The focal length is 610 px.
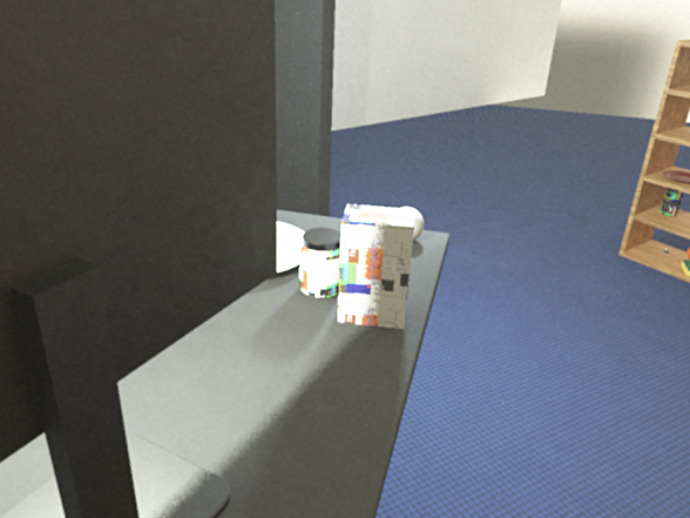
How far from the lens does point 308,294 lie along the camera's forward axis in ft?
3.180

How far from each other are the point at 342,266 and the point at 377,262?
0.051 m

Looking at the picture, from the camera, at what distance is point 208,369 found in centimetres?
79.6

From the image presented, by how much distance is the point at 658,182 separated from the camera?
2.396m

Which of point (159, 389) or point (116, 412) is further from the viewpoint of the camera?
point (159, 389)

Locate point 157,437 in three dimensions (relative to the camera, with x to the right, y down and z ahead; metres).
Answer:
(-0.211, 0.201, 0.681)

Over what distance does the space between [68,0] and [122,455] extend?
0.362 metres

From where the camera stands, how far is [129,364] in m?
0.543

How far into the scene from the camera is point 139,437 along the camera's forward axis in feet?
2.184

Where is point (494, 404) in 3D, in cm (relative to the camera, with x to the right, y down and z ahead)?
(41.5, 40.4, 169.0)

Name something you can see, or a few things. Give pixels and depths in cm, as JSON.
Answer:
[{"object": "jar", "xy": [320, 262], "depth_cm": 93.7}, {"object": "box", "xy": [374, 266], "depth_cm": 86.2}]

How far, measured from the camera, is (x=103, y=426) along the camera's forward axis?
1.624 feet

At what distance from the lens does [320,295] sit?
963mm

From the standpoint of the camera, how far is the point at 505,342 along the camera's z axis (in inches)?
77.55

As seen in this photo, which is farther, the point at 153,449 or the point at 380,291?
the point at 380,291

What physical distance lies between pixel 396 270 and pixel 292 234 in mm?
345

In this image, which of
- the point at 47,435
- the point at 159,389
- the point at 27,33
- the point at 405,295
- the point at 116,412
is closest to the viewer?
the point at 27,33

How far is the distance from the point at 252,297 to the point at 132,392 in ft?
0.882
